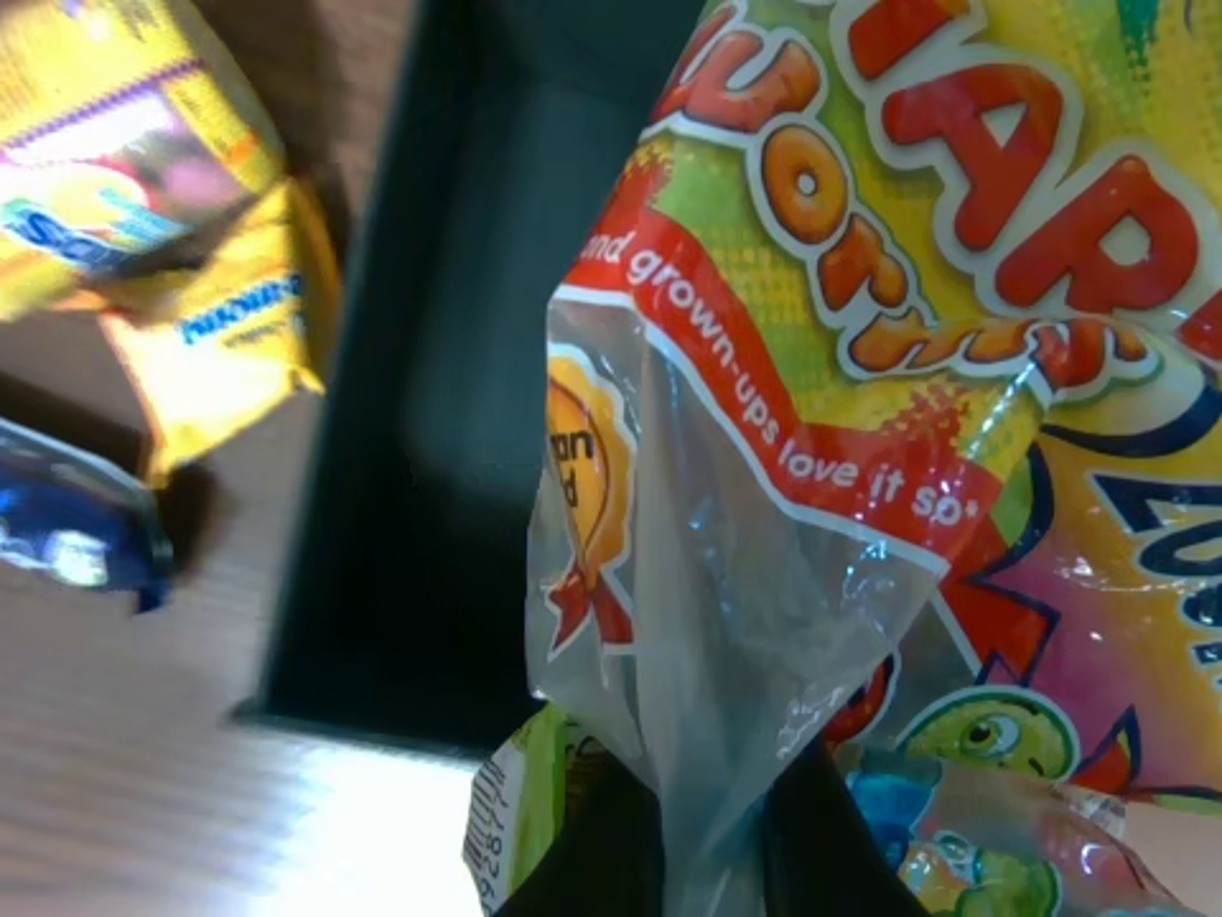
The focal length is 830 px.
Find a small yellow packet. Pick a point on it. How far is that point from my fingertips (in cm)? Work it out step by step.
Where the fingertips would meet: pixel (700, 752), depth ≈ 9.5 cm
Small yellow packet: pixel (220, 329), depth ≈ 20.5 cm
Forward = object depth - fingertip depth = 20.5 - 9.5 = 11.0 cm
Right of the fingertips ≈ -12.1 cm
Down from the fingertips ≈ -6.6 cm
Straight-line distance = sqrt(forward^2 + right^2 + down^2) = sqrt(11.0^2 + (-12.1)^2 + (-6.6)^2) = 17.6 cm
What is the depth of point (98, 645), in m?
0.242
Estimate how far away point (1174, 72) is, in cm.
9.2
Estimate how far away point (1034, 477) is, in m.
0.095
